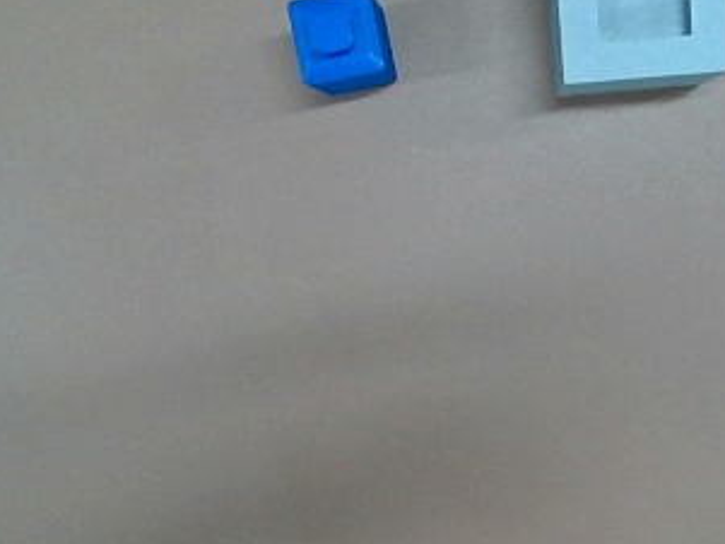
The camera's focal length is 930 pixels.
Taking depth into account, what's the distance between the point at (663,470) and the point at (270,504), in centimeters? That's roughly 26.1 cm.
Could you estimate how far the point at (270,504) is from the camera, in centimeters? It's 62.5 cm away.
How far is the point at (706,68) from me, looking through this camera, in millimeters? It's 486 mm away.
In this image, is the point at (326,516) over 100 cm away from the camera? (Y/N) N.
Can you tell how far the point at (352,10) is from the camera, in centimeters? Somewhere near 52.3 cm.
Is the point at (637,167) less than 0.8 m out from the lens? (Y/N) Y.
